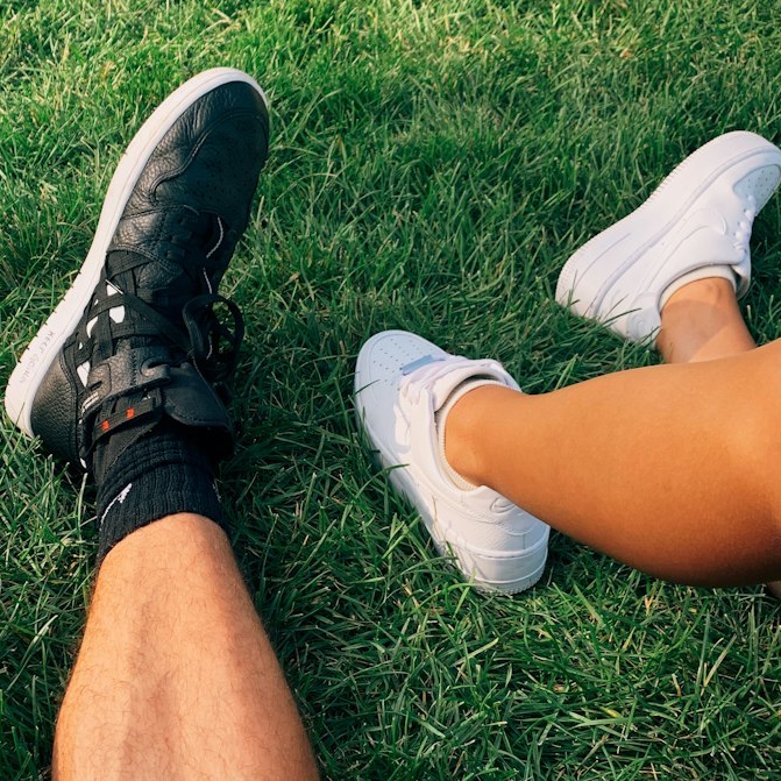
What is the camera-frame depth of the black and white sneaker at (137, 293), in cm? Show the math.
Edge pixels: (261, 88), (71, 465)
True size across the view ≈ 28.9 cm
Size in pixels = √((261 − 71)² + (465 − 88)²) = 422 px
Focal length ≈ 1350 px
Distance = focal length × true size / size in pixels = 1350 × 28.9 / 422 = 92.5 cm
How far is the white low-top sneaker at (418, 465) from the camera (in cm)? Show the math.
Edge pixels: (423, 338), (477, 588)
True size across the view ≈ 16.5 cm
Size in pixels = √((477 − 423)² + (588 − 338)²) = 256 px
Distance = focal length × true size / size in pixels = 1350 × 16.5 / 256 = 87.0 cm
